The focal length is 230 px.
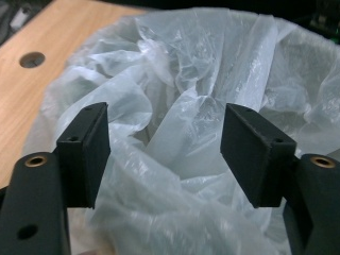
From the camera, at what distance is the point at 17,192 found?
0.06 m

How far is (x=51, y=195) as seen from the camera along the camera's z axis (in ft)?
0.19

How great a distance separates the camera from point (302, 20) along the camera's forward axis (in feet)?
1.06

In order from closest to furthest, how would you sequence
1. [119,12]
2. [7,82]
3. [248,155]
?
[248,155] < [7,82] < [119,12]

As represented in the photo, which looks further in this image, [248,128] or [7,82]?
[7,82]

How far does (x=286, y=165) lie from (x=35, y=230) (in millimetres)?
77

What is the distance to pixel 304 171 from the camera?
0.07m

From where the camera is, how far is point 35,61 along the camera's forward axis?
43.3 cm

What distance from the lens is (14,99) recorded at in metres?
0.38

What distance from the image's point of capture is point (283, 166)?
8.1cm

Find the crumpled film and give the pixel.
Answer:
[166,143]

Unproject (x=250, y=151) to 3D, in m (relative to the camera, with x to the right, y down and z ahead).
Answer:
(0.030, 0.009, 0.089)

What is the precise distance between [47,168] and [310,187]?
77 millimetres

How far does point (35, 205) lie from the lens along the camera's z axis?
55 millimetres

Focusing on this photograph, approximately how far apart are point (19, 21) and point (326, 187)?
1918 millimetres

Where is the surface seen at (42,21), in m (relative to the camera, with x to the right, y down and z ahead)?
(-0.293, -0.245, 0.508)

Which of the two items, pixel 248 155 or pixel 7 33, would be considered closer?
pixel 248 155
